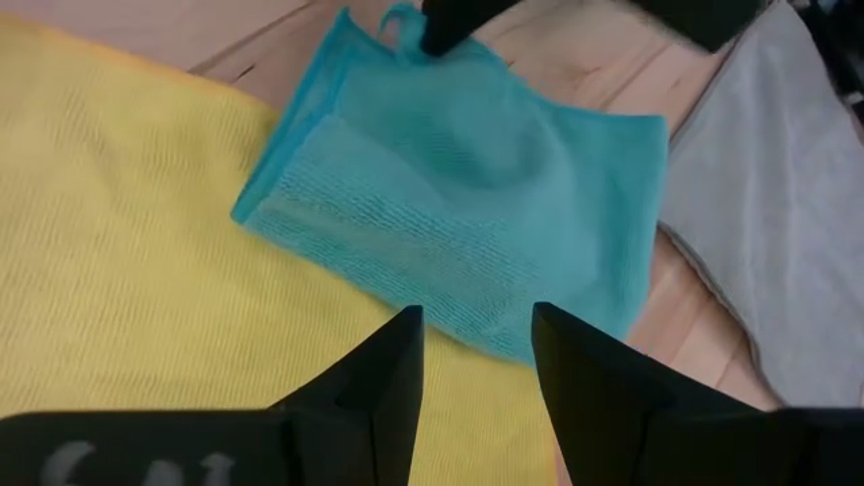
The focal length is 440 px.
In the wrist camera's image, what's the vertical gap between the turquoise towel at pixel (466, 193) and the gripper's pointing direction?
Up: 11 millimetres
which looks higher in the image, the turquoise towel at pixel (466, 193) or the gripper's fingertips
The turquoise towel at pixel (466, 193)
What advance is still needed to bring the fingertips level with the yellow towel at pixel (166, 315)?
~60 millimetres
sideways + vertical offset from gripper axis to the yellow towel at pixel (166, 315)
Left: 120 millimetres, down: 31 millimetres
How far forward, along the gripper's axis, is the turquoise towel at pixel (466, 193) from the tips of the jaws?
~95 millimetres
